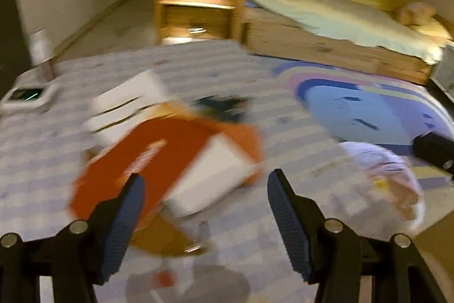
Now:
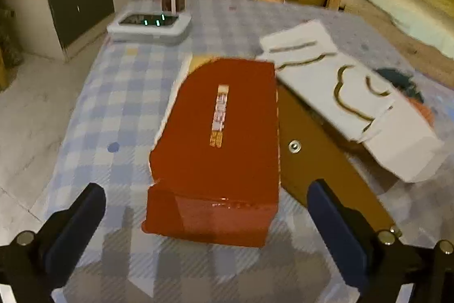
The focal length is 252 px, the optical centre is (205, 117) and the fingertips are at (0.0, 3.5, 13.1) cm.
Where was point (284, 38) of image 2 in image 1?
[111, 98]
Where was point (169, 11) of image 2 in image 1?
[44, 82]
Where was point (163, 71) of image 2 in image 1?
[32, 138]
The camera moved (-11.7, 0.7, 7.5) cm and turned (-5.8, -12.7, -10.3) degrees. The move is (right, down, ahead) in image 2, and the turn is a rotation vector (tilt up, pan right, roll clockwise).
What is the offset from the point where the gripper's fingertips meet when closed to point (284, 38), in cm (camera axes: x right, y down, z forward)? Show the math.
Match in image 1: (111, 98)
Lens distortion: too large to triangulate
Depth ≈ 23.9 cm
Right of the camera ≈ 8.1 cm
Down from the camera ≈ -8.0 cm
Offset = (right, down, depth) - fingertips = (8.1, -8.0, 23.9) - (0.0, 3.5, 13.1) = (8.1, -11.5, 10.8) cm
Between the fingers? no
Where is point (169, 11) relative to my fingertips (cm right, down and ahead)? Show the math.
Match in image 1: (44, 82)
Lens distortion: too large to triangulate
Depth ≈ 32.1 cm
Right of the camera ≈ -4.9 cm
Down from the camera ≈ -14.5 cm
Offset = (right, down, depth) - fingertips = (-4.9, -14.5, 32.1) - (0.0, 3.5, 13.1) = (-4.9, -18.0, 19.0) cm
Between the fingers? no
